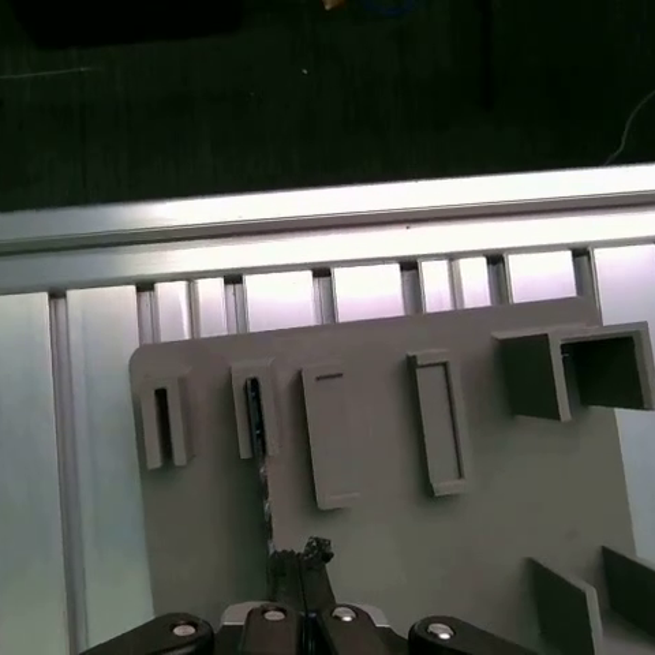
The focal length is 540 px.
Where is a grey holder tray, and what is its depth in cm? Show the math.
Position in the image: (407, 457)
Opposite edges: (147, 523), (622, 475)
Apparent span = sqrt((622 - 147)^2 + (523 - 475)^2) = 477 px
True span ≈ 20.7 cm
Depth = focal length * true span / apparent span = 540 * 20.7 / 477 = 23.4 cm
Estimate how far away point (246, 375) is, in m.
0.213
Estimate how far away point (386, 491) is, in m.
0.231
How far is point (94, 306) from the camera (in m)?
0.240
